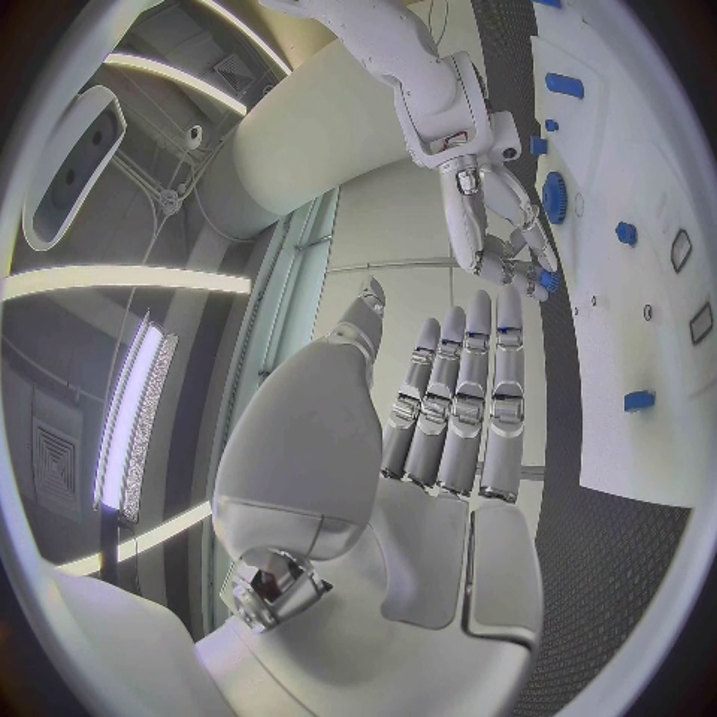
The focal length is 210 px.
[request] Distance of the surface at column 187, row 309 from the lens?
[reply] 1.286 m.
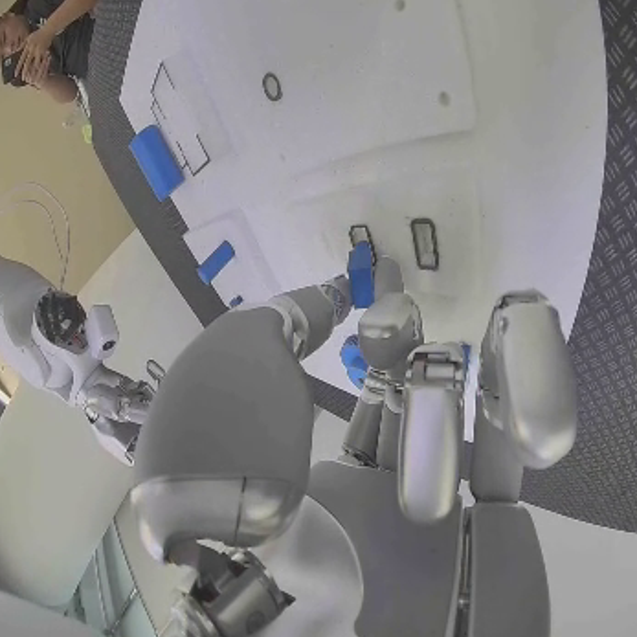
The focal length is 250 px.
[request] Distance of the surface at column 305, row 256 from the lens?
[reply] 0.183 m.
